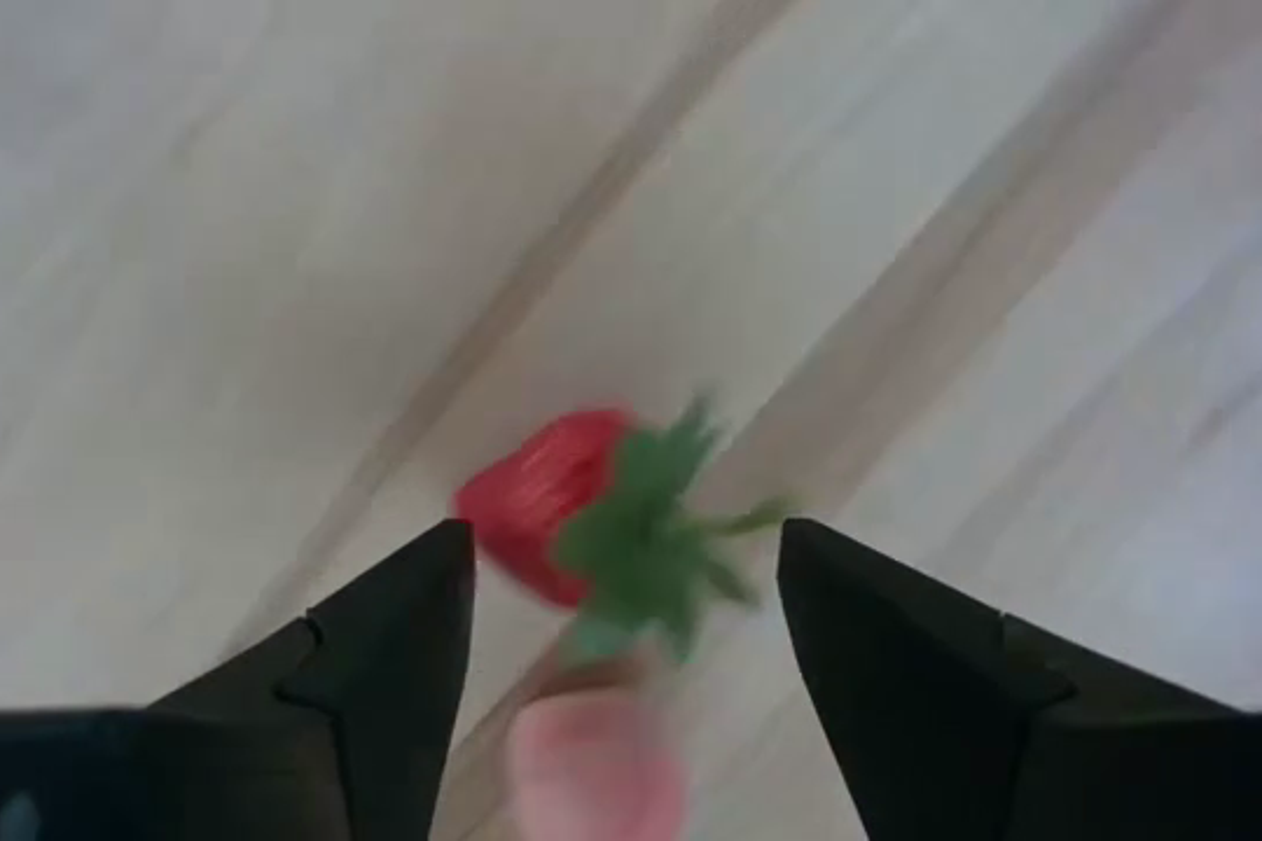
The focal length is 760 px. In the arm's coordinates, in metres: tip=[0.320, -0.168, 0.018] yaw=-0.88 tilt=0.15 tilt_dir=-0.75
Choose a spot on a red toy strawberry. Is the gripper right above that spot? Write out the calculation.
Red toy strawberry: pixel (573, 505)
Spot straight below the gripper: (610, 507)
Offset right in the picture ≈ -0.007 m
Offset up in the picture ≈ 0.002 m
Picture right, in the arm's axes = (cos(yaw), sin(yaw)) = (cos(-0.88), sin(-0.88)) = (0.637, -0.771)
Picture up, in the arm's axes = (-sin(yaw), cos(yaw)) = (0.771, 0.637)
Move = offset right · picture right + offset up · picture up = -0.007 · (0.637, -0.771) + 0.002 · (0.771, 0.637) = (-0.003, 0.007) m
Goal = tip + move = (0.320, -0.168) + (-0.003, 0.007) = (0.317, -0.161) m
Length of the move = √((-0.003)² + 0.007²) = 0.008 m
Lined up (within 0.02 m)? 0.008 < 0.02, so yes
